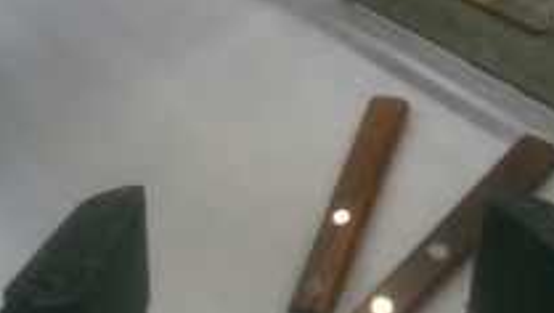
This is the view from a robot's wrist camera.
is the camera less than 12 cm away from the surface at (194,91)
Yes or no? no
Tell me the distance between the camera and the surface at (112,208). 9.0 cm
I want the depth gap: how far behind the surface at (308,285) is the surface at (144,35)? 11.5 cm
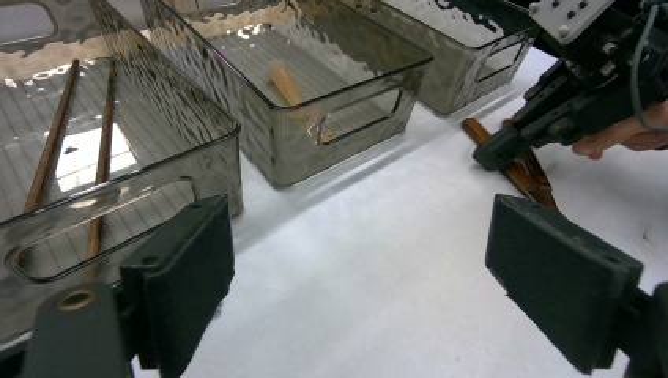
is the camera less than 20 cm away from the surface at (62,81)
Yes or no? no
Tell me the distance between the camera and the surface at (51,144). 25.6 cm
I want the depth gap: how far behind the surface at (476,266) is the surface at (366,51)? 9.5 cm
